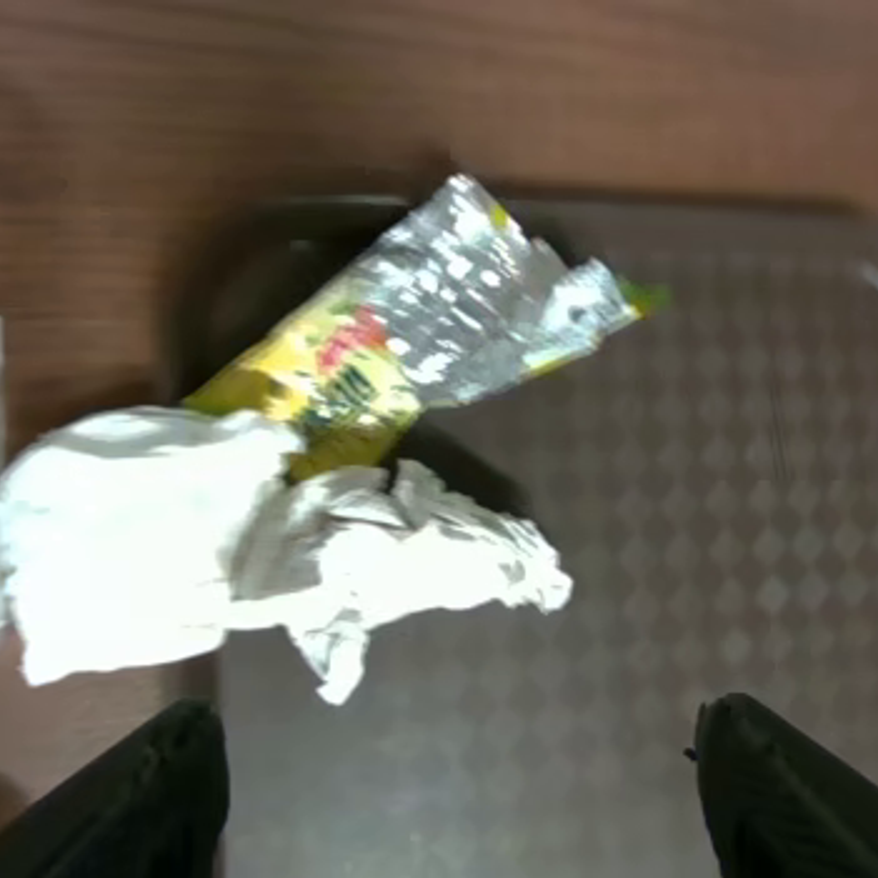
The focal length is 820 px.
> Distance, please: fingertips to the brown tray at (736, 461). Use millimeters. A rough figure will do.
Approx. 237 millimetres
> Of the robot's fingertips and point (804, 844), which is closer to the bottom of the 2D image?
Point (804, 844)
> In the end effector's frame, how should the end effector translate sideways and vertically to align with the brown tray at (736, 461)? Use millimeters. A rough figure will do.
Right 106 millimetres and down 65 millimetres
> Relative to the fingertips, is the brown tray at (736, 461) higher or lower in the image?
Higher
